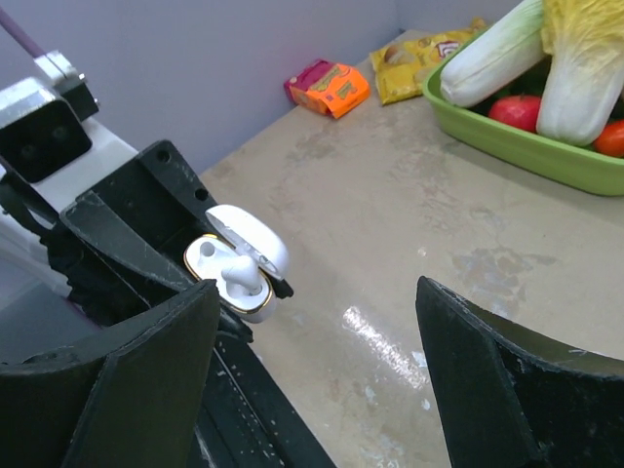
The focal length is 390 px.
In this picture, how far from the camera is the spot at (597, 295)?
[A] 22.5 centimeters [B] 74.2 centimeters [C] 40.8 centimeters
C
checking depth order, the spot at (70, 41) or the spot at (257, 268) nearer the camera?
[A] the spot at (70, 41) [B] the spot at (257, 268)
B
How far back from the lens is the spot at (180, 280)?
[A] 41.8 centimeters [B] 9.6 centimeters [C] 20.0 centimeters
C
